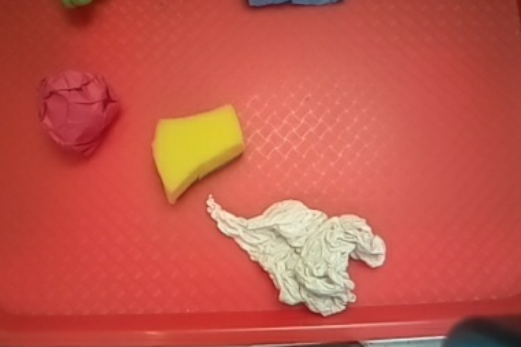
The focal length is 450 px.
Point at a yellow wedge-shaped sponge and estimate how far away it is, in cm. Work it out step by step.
Location: (195, 150)
Edges: (156, 164), (243, 142)
Apparent size = √((243 - 156)² + (164 - 142)²) = 90 px
Actual size ≈ 5.3 cm
Distance from the camera = focal length × actual size / apparent size = 450 × 5.3 / 90 = 26.5 cm
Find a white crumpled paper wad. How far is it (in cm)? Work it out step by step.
Location: (302, 250)
Edges: (279, 297), (302, 203)
Apparent size = √((302 - 279)² + (297 - 203)²) = 97 px
Actual size ≈ 5.8 cm
Distance from the camera = focal length × actual size / apparent size = 450 × 5.8 / 97 = 26.9 cm
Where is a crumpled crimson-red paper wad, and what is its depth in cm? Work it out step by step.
Location: (78, 110)
Edges: (79, 72), (79, 154)
Apparent size = 154 - 72 = 82 px
Actual size ≈ 4.9 cm
Distance from the camera = focal length × actual size / apparent size = 450 × 4.9 / 82 = 26.9 cm
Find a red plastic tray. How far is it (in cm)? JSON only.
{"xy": [472, 114], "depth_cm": 29.8}
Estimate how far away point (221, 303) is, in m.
0.280
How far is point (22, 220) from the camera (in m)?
0.287
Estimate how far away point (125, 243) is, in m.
0.285
